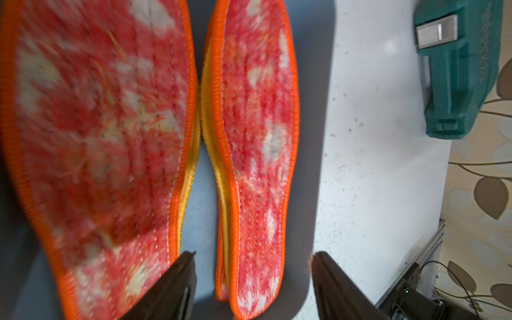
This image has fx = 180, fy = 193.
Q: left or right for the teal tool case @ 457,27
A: right
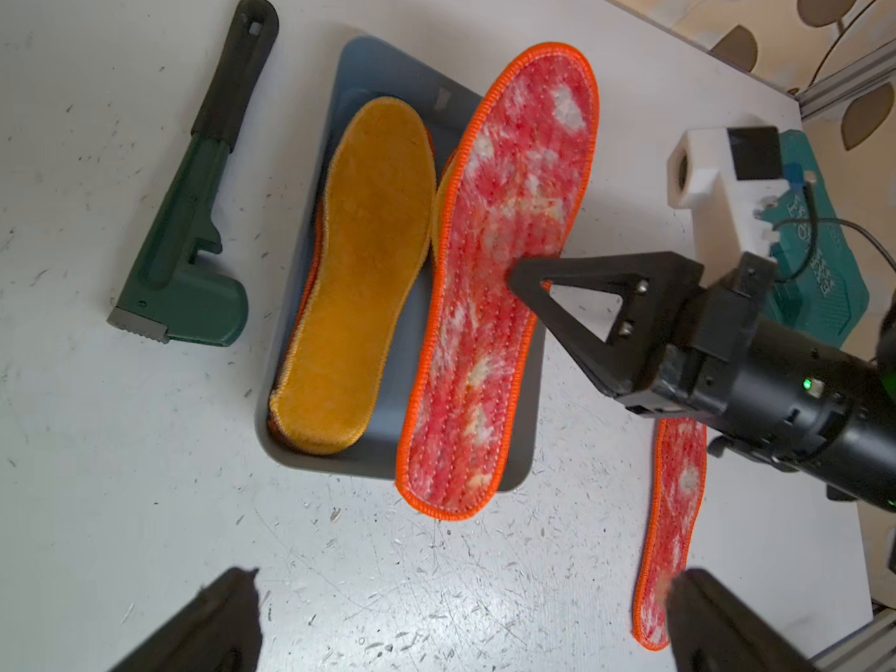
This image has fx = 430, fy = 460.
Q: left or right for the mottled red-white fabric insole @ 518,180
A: right
